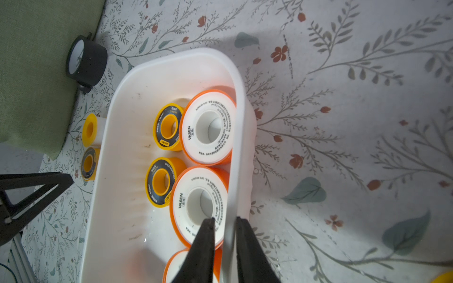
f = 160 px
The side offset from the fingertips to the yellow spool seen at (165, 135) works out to 7.0 centimeters to the left.
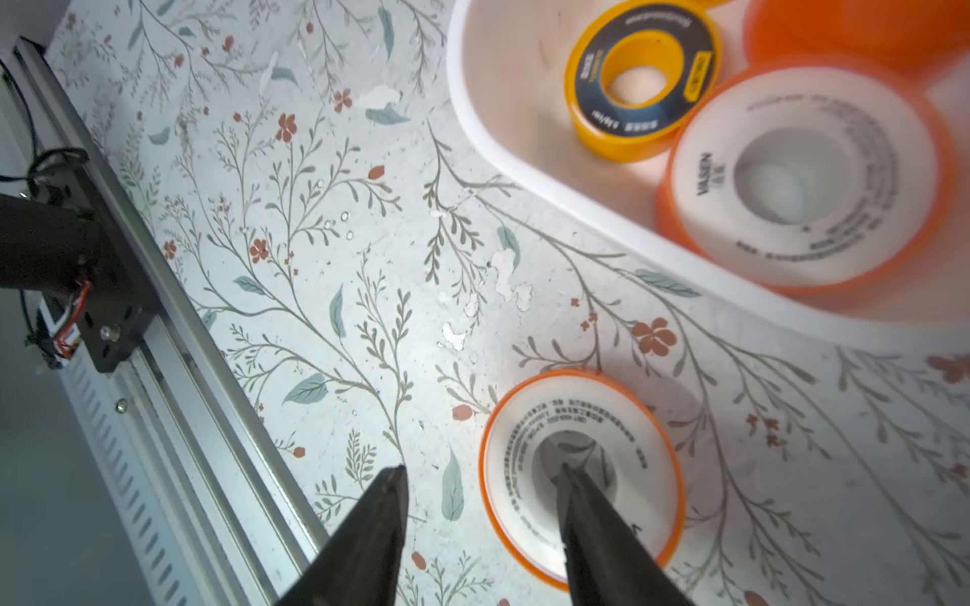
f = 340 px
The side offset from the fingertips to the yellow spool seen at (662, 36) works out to 6.8 centimeters to the right.
